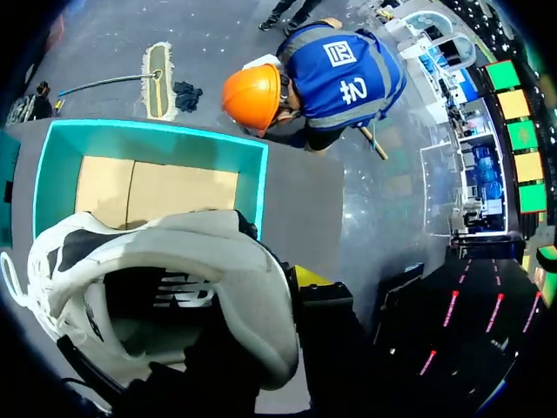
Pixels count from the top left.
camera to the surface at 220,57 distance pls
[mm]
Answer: 1108
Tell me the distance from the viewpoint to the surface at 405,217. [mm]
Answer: 2070
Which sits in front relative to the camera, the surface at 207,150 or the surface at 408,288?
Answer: surface at 207,150
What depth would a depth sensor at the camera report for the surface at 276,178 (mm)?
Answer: 394
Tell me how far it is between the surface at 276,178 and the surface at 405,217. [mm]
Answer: 2393
